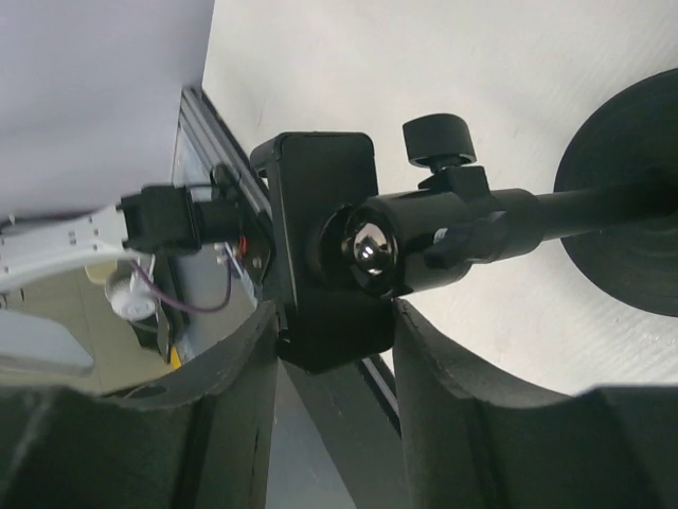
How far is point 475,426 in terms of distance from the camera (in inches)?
2.31

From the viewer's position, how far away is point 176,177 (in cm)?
82.7

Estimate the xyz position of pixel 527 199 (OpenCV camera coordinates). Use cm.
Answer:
(6.3, -2.0, 13.8)

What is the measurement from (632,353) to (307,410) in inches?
14.55

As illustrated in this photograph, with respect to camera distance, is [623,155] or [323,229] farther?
[623,155]

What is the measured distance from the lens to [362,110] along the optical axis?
36.8 cm

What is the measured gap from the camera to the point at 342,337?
0.13m

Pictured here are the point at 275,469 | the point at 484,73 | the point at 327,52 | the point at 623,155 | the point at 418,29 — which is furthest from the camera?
the point at 275,469

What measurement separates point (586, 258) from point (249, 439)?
0.666 ft

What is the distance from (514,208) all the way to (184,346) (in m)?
0.90

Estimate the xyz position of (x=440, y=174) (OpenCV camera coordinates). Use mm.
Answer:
(31, -27, 128)

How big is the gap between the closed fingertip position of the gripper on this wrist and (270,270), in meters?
0.40

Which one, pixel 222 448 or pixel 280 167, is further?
pixel 280 167

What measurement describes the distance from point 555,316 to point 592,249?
0.171ft

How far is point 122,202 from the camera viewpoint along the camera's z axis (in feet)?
1.59

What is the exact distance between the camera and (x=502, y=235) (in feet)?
0.39

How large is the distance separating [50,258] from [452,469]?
539 millimetres

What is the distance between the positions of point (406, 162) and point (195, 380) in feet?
0.94

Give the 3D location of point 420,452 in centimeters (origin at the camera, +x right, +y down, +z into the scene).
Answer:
(1.9, 4.7, 10.0)

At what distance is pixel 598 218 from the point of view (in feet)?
0.52

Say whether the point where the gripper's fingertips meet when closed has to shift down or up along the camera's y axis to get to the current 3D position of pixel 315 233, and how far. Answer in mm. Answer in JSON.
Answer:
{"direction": "up", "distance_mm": 26}

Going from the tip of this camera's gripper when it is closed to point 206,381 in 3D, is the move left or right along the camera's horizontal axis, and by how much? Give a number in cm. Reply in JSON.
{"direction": "left", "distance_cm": 2.5}

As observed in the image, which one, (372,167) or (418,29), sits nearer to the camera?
(372,167)

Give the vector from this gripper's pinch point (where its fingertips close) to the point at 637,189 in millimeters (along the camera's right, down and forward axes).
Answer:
(130, -48, 28)

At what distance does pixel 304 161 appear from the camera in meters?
0.13

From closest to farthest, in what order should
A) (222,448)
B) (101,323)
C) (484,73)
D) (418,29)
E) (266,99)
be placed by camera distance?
(222,448)
(484,73)
(418,29)
(266,99)
(101,323)

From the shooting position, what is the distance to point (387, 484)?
1.298ft
